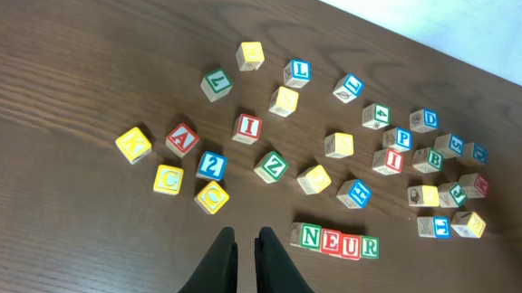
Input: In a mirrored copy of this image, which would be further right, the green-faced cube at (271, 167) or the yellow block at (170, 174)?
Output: The yellow block
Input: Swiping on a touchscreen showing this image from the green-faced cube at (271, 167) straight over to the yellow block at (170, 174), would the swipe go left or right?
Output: Left
